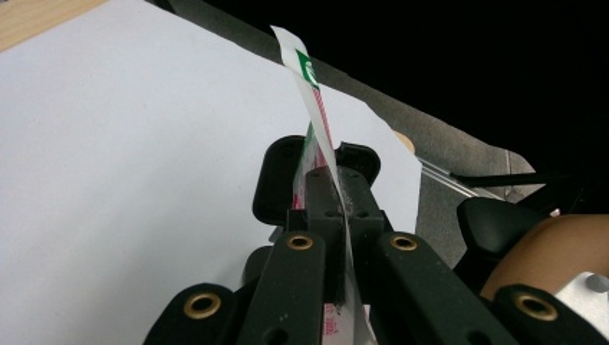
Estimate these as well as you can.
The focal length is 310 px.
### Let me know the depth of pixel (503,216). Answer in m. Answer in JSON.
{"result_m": 0.414}

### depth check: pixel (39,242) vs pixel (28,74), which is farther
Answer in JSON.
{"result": "pixel (28,74)"}

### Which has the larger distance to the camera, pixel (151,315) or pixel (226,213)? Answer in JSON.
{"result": "pixel (226,213)"}

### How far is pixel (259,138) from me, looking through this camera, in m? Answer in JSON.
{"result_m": 0.378}

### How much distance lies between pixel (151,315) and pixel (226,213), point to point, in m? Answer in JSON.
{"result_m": 0.107}

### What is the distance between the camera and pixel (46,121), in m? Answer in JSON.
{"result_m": 0.310}

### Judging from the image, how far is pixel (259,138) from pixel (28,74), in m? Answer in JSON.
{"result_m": 0.257}

